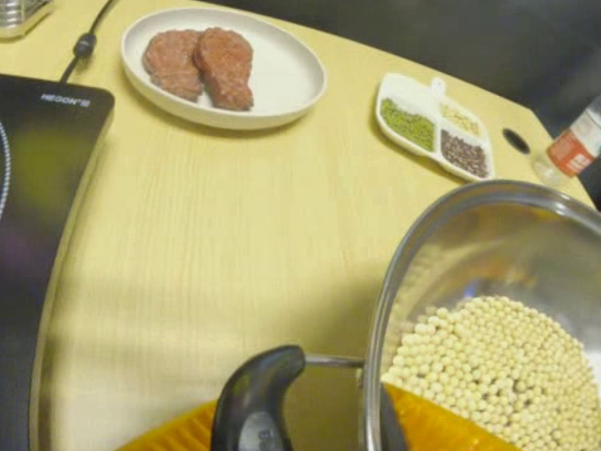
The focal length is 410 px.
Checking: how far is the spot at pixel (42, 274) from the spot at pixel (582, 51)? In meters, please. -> About 0.936 m.
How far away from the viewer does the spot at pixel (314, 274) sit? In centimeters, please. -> About 28.8 cm.
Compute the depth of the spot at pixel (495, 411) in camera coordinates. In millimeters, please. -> About 188 mm.
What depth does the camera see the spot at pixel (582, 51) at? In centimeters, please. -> About 60.4 cm.
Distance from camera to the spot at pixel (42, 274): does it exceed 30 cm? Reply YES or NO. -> NO.
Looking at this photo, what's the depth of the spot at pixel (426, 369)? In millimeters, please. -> About 197 mm.
